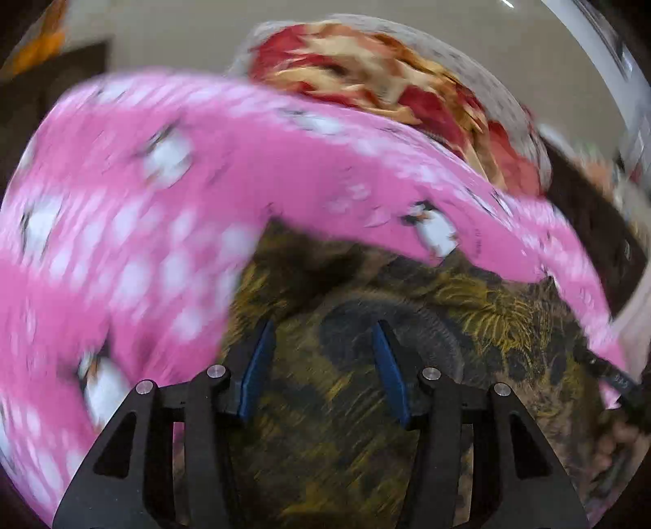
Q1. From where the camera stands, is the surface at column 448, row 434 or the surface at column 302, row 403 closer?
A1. the surface at column 448, row 434

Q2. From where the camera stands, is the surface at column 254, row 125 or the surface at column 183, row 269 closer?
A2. the surface at column 183, row 269

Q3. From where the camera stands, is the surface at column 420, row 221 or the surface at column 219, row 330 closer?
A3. the surface at column 219, row 330

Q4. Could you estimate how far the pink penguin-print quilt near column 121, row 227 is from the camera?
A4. 10.4 cm

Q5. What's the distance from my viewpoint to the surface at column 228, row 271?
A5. 11.8 cm

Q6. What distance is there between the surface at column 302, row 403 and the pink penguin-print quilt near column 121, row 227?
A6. 12.8 cm

